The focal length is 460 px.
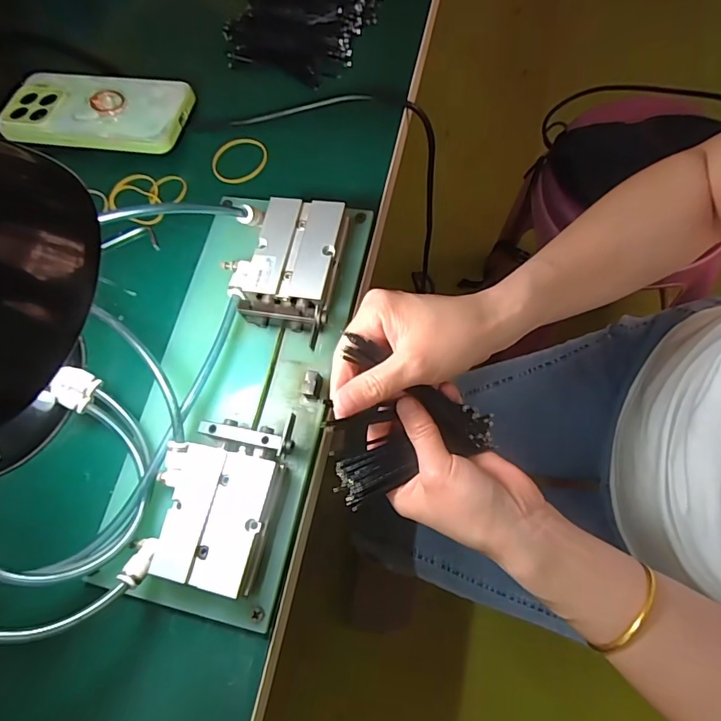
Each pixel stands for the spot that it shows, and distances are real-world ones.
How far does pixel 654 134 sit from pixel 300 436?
66.0 cm

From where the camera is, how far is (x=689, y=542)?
31.2cm

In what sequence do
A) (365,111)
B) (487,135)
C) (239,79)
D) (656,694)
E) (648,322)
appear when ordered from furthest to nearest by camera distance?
1. (487,135)
2. (648,322)
3. (239,79)
4. (365,111)
5. (656,694)

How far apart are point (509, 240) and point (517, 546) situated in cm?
79.0

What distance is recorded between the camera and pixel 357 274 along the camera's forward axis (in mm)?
330

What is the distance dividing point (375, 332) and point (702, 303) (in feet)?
1.227

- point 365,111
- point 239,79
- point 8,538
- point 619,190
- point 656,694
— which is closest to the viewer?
point 656,694

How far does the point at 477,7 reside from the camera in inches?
66.01

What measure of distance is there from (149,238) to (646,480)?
44.3 cm

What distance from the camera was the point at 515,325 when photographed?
0.270 m

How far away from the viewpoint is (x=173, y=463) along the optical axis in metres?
0.273

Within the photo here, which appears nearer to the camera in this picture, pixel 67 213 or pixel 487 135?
pixel 67 213

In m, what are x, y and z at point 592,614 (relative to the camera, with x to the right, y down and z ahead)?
(0.131, 0.144, 0.247)

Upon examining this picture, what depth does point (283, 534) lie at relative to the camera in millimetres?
270

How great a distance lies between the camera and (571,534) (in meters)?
0.259

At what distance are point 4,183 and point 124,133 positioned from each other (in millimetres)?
258

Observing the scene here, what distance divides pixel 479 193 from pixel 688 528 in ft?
4.143

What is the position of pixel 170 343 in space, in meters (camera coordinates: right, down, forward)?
(-0.133, -0.011, 0.328)

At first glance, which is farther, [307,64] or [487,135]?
[487,135]

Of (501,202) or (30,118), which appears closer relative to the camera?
(30,118)

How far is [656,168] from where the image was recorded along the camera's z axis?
31.7cm

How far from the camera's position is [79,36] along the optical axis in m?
0.460

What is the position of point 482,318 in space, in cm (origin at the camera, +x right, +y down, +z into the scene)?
(7.2, -2.4, 26.7)
